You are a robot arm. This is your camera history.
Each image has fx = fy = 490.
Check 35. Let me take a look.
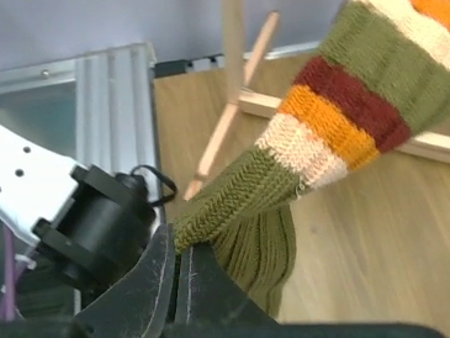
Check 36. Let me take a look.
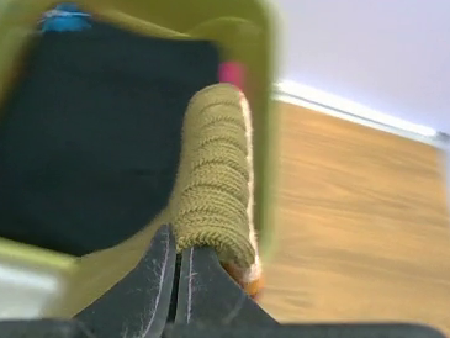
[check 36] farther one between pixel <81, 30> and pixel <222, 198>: pixel <81, 30>
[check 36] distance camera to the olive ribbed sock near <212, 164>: 136mm
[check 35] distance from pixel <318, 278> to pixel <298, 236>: 45mm
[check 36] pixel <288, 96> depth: 737mm
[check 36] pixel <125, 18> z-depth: 595mm
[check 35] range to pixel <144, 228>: 365mm
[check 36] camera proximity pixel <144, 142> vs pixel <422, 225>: pixel <144, 142>
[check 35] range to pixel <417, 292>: 436mm
